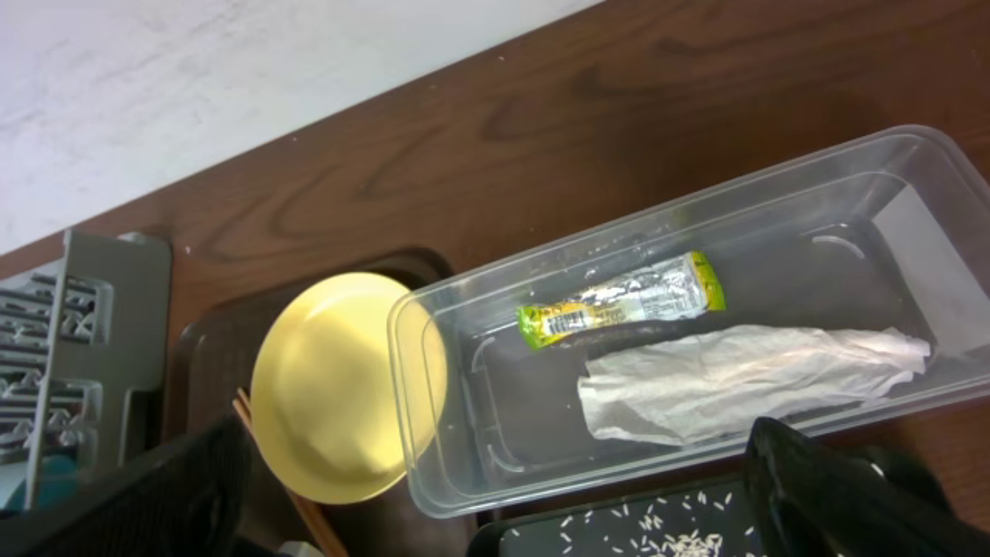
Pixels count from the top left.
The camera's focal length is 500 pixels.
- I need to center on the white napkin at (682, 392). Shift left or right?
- Right, I think.
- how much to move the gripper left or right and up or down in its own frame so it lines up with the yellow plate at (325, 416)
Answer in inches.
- Shift 5.6 in to the left and 8.5 in down.
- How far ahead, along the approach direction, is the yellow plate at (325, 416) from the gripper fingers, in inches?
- About 10.5 in, forward only.
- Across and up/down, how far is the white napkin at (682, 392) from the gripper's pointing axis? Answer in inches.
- Aligning the claw with the white napkin at (682, 392) in the tool frame takes 4.8 in to the right and 5.1 in down.
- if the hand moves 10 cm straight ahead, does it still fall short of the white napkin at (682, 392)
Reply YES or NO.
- YES.
